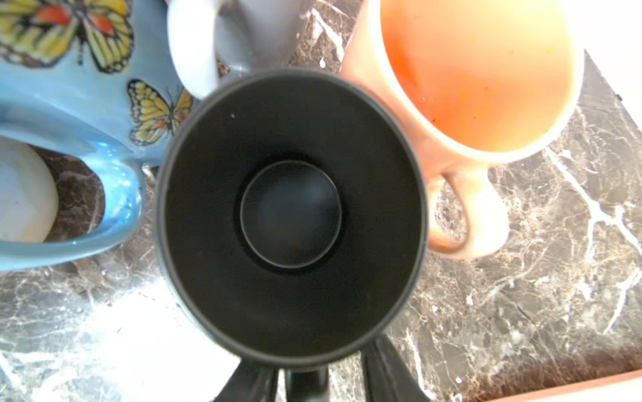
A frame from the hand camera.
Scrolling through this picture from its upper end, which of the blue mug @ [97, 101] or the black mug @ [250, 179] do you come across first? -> the blue mug
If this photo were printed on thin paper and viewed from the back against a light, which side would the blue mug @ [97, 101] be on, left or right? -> right
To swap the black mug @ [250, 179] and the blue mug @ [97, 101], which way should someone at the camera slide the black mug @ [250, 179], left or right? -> left
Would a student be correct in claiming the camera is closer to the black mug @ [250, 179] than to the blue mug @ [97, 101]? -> no
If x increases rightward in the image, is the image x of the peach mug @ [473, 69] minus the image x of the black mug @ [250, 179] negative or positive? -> positive
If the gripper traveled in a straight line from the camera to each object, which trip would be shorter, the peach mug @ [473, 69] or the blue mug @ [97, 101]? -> the blue mug
